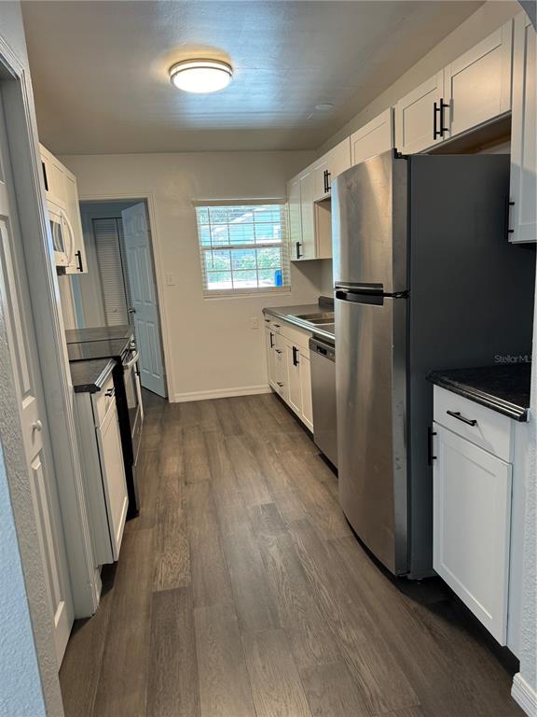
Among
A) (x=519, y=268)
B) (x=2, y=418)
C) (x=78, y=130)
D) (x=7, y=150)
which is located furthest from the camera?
(x=78, y=130)

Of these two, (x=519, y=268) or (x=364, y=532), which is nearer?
(x=519, y=268)

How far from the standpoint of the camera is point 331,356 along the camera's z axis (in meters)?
2.80

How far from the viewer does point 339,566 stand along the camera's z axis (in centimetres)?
212

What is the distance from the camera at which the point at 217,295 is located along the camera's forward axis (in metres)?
4.86

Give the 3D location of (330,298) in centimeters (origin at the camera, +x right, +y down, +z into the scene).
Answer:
(63, -61, 474)

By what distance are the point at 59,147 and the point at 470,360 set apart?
3.91 meters

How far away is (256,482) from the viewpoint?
299 centimetres

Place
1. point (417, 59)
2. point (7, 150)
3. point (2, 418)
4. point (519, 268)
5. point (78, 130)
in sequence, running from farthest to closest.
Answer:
point (78, 130), point (417, 59), point (519, 268), point (7, 150), point (2, 418)

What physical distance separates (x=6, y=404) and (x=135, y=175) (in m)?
4.21

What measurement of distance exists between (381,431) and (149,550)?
1.30 m

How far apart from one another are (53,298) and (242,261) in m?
3.39

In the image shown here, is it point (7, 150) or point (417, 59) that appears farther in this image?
point (417, 59)

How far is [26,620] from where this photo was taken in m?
0.81

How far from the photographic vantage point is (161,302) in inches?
186

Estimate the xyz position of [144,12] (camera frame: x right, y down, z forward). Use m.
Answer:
(-0.54, -1.49, 2.03)

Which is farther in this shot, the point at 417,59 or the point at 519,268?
the point at 417,59

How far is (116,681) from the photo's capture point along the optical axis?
62.4 inches

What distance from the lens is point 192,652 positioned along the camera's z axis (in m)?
1.69

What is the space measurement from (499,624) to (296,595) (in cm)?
78

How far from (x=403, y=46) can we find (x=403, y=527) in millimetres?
2434

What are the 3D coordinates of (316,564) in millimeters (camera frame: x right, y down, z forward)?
(219, 939, 2145)

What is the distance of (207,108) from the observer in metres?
3.29
